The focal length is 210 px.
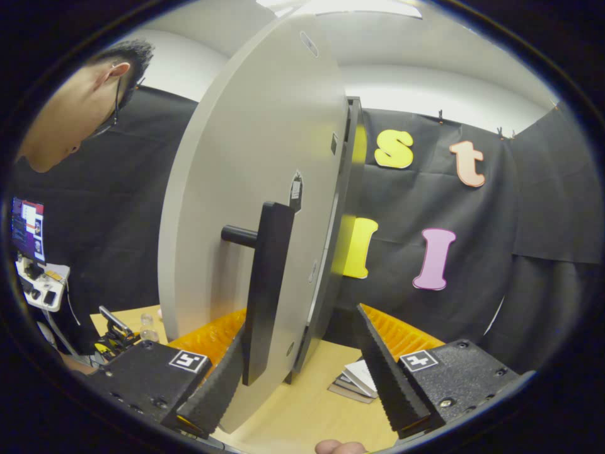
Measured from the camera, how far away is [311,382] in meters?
0.460

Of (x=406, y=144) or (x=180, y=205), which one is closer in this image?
(x=180, y=205)

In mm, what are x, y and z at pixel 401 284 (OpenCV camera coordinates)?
(396, 257, 714)

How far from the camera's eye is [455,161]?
0.646 meters

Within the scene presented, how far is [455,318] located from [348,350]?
1.605ft

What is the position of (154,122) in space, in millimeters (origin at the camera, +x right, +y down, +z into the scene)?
(-715, -579, 654)

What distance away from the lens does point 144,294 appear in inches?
28.84

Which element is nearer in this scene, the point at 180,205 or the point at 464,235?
the point at 180,205

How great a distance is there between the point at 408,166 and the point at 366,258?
1.552ft

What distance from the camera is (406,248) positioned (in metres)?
0.720

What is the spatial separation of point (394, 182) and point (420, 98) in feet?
1.904

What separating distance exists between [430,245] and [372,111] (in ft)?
2.397

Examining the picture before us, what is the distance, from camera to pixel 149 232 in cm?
76.3

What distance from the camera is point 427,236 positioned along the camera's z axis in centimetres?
68.6

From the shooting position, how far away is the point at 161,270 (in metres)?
0.093

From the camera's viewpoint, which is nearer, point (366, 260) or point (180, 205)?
point (180, 205)

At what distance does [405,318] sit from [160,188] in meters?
1.278

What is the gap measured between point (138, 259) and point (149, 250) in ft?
0.264

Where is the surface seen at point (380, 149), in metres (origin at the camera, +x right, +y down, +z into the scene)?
(0.337, -0.383, 0.769)

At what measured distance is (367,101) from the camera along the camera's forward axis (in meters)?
0.797

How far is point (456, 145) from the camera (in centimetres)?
63.8
